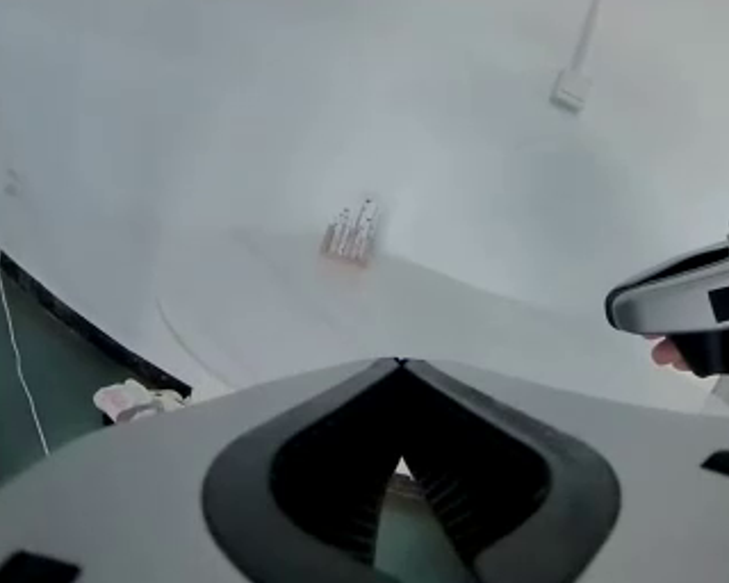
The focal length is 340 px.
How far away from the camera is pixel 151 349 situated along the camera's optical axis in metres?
1.107

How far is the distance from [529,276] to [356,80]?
2.261ft

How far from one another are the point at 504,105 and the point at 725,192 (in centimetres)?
79.7

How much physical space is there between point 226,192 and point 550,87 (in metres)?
0.917

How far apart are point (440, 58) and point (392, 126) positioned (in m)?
0.218

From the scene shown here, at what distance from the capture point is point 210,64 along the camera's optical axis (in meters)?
0.782

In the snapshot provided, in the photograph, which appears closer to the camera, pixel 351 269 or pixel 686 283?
pixel 686 283

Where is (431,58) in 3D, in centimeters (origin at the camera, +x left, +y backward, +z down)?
(-15.9, -70.3, -57.2)

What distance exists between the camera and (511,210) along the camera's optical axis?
31.80 inches

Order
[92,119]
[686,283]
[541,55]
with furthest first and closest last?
[92,119], [541,55], [686,283]

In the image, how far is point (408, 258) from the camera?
34.64 inches

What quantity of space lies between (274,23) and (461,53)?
512mm

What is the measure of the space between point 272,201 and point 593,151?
2.862ft

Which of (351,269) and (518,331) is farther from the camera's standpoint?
(518,331)

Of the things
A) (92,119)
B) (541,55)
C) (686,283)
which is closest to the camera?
(686,283)

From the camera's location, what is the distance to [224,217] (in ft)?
3.018

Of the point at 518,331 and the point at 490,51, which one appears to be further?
the point at 518,331

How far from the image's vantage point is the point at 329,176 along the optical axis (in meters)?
0.840

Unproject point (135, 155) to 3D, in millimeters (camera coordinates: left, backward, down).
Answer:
(710, -905, -367)

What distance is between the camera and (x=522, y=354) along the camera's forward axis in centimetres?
92.5

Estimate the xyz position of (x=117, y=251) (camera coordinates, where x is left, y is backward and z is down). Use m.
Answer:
(0.803, -1.018, -0.086)

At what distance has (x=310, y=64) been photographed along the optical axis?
0.749 m

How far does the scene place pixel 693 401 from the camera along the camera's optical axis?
93.6 cm
